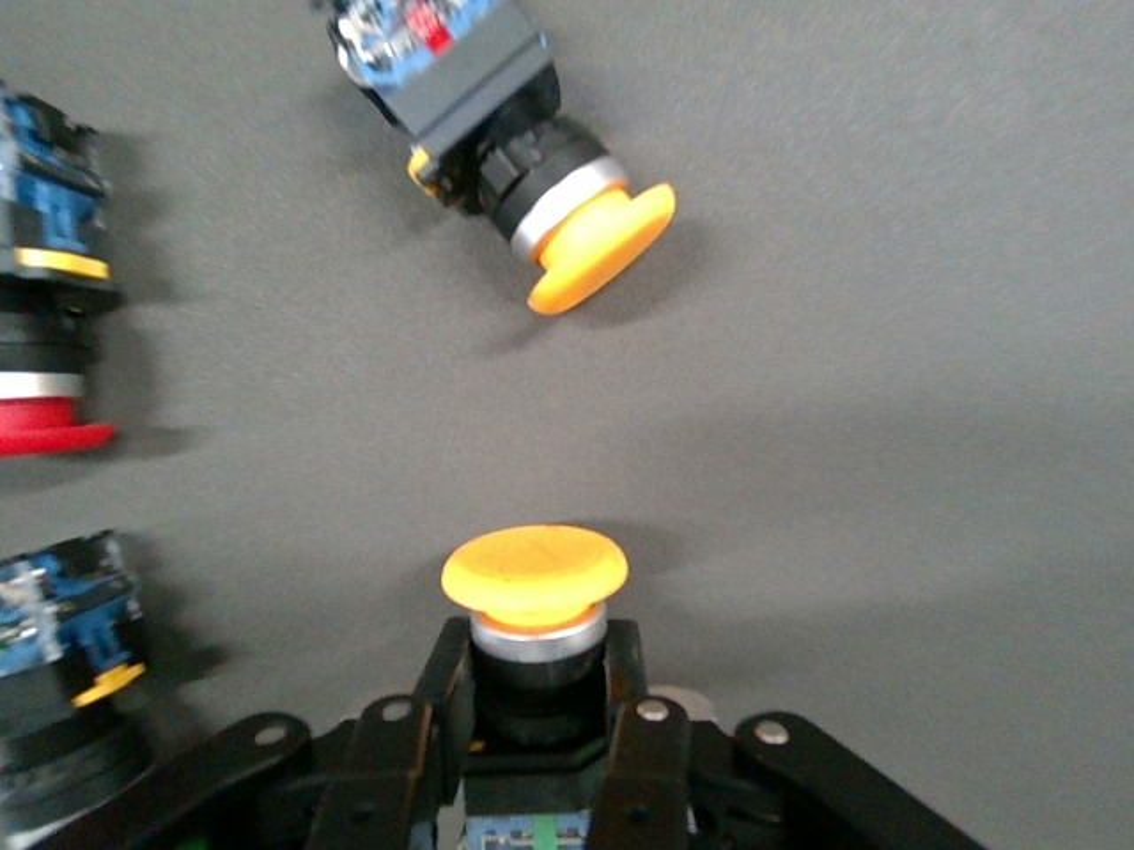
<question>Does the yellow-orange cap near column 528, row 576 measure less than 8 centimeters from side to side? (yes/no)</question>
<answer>yes</answer>
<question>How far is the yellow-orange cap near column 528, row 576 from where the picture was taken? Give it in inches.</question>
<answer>5.3</answer>
